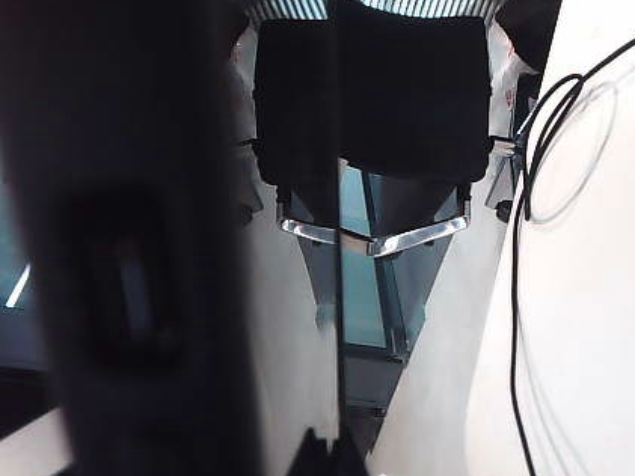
Depth of the spot at pixel (x=358, y=68) from the viewer? Tell me briefly.
It's about 151.1cm away.
How much further away from here is the spot at pixel (x=542, y=142) than the spot at pixel (x=623, y=89)? Tell me briefly.
It's 8.4cm farther away.
Is the camera closer to the spot at pixel (x=394, y=395) than to the spot at pixel (x=426, y=401)?
no
